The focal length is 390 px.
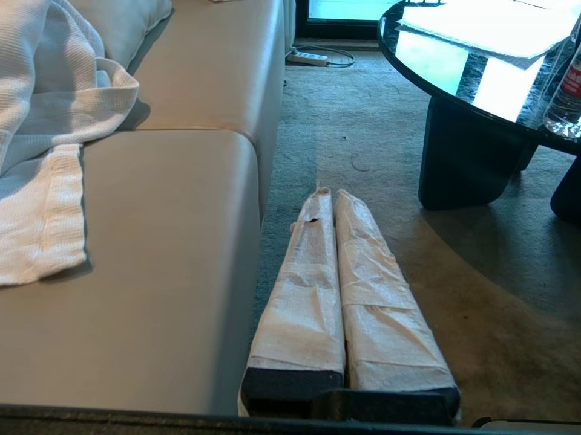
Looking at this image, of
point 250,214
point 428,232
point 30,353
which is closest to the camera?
point 30,353

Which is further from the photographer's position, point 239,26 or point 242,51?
point 239,26

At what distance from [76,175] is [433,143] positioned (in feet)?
2.505

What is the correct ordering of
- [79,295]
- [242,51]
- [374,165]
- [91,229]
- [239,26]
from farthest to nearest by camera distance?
1. [374,165]
2. [239,26]
3. [242,51]
4. [91,229]
5. [79,295]

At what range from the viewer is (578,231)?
3.450 feet

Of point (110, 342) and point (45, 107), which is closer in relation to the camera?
point (110, 342)

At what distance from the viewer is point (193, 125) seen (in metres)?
0.621

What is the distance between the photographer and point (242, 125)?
63.0cm

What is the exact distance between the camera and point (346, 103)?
61.38 inches

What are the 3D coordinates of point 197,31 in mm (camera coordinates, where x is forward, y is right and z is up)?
(845, -199, 399)

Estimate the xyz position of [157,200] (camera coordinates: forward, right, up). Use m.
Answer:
(0.464, -0.158, 0.019)

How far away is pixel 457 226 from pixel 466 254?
0.313 feet

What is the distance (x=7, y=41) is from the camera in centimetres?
47.1

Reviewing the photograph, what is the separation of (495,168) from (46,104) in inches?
39.51

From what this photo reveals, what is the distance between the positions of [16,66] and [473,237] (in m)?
1.017

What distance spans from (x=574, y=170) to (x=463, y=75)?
20.47 inches

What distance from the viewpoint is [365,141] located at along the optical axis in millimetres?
1359

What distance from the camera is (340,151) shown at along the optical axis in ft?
4.324

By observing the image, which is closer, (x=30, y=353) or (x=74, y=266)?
(x=30, y=353)

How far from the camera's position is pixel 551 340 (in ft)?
2.688

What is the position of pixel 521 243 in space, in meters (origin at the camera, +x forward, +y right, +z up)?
(1.019, 0.609, -0.069)

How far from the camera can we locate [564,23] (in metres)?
0.938

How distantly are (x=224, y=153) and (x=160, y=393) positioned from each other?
34.6 centimetres
